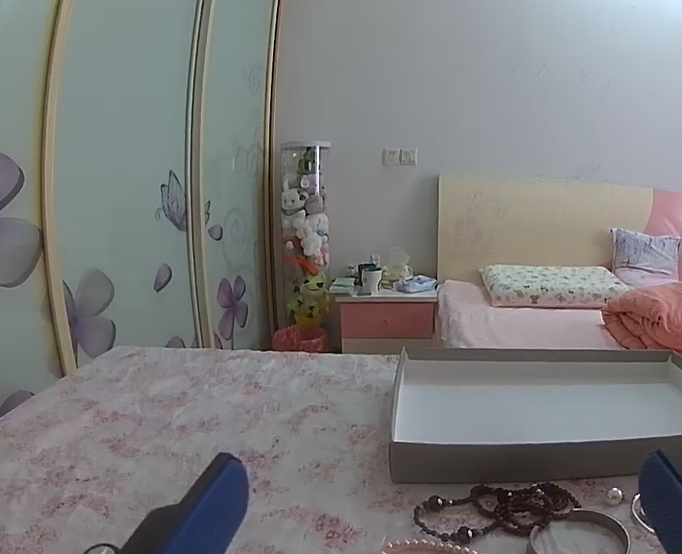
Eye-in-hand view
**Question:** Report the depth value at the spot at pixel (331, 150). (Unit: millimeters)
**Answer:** 2394 millimeters

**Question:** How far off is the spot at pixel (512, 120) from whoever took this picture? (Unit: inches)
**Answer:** 87 inches

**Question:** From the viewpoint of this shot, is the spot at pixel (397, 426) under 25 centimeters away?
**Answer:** no

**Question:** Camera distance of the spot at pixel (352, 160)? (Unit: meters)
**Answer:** 2.39 meters

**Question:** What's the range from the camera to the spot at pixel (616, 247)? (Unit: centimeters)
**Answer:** 208 centimeters

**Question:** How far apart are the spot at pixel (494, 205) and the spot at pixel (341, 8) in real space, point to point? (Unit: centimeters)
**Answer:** 135 centimeters

